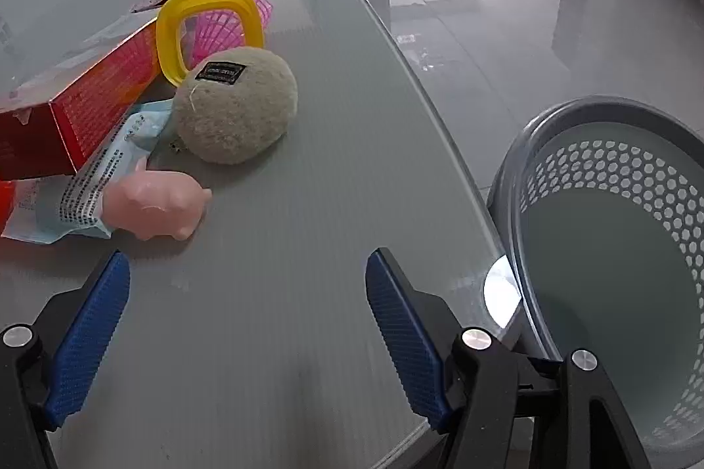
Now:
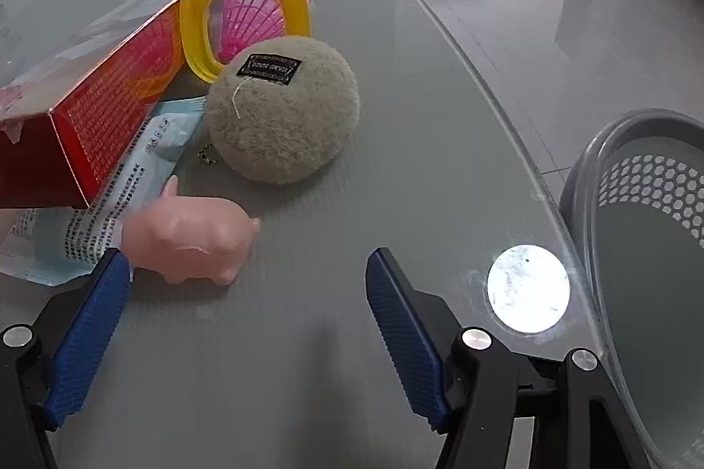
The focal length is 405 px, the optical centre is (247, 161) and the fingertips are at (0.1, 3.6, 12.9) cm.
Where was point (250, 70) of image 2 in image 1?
[205, 74]
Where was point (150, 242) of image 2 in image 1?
[123, 204]
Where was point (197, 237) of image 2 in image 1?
[157, 199]
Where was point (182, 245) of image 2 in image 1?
[146, 205]
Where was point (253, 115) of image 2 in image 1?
[205, 109]
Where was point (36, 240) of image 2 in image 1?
[37, 210]
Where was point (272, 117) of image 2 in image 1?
[220, 109]
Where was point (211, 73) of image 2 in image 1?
[180, 78]
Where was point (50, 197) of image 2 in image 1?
[48, 168]
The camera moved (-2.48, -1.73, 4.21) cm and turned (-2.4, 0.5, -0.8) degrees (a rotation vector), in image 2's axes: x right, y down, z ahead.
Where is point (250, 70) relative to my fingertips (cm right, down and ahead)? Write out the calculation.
In image 1: (205, 74)
Lens distortion: small
With the camera's turn undone = (205, 74) rotated by (2.4, -0.5, 0.8) degrees = (202, 55)
Parallax in x = 202 - 250 = -48 px
Pixels from centre = 202 - 247 = -45 px
Depth = (focal length * move right - pixels from centre * move ahead) / parallax = (405 * (-2.48) - (-45) * 4.21) / (-48) = (-1004.4 - (-189.45)) / (-48) = -814.95 / (-48) = 17.0 cm
Right of the camera = (x - centre x) * depth / focal length = (250 - 247) * 17.0 / 405 = 0.1 cm
Down from the camera = (y - centre y) * depth / focal length = (70 - 161) * 17.0 / 405 = -3.8 cm
From the fingertips = (right, down, depth) - fingertips = (0.1, -3.8, 17.0) - (0.1, 3.6, 12.9) = (0.0, -7.4, 4.1) cm
Between the fingers? no
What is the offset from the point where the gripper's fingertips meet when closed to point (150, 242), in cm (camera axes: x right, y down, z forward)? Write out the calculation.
In image 1: (123, 204)
Lens distortion: small
With the camera's turn undone = (123, 204) rotated by (2.4, -0.5, 0.8) degrees = (119, 185)
Parallax in y = 185 - 242 = -57 px
Pixels from centre = 185 - 161 = 24 px
Depth = (focal length * move down - pixels from centre * move ahead) / parallax = (405 * (-1.73) - 24 * 4.21) / (-57) = (-700.65 - 101.04) / (-57) = -801.69 / (-57) = 14.1 cm
Right of the camera = (x - centre x) * depth / focal length = (150 - 247) * 14.1 / 405 = -3.4 cm
Down from the camera = (y - centre y) * depth / focal length = (242 - 161) * 14.1 / 405 = 2.8 cm
From the fingertips = (right, down, depth) - fingertips = (-3.4, 2.8, 14.1) - (0.1, 3.6, 12.9) = (-3.5, -0.8, 1.2) cm
Between the fingers? maybe
